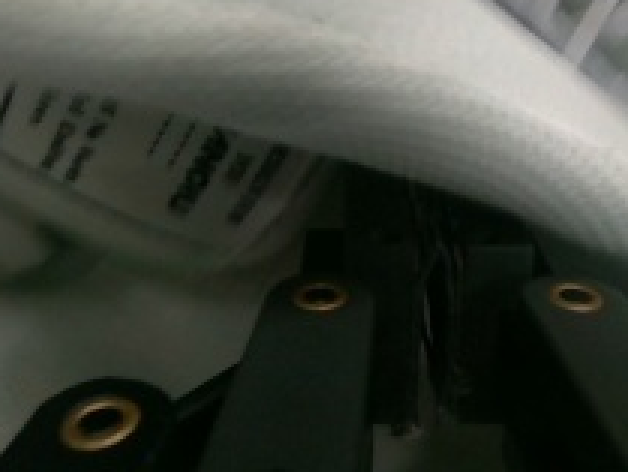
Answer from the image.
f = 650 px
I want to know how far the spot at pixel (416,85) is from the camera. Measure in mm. Estimated at 79 millimetres.
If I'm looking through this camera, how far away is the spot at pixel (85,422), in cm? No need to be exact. About 7 centimetres from the camera.
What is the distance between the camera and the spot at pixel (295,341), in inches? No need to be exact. That's 3 inches.
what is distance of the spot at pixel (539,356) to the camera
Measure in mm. It's about 71 millimetres away.
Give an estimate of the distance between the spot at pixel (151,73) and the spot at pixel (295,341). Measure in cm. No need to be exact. The distance is about 4 centimetres.
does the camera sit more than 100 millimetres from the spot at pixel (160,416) No
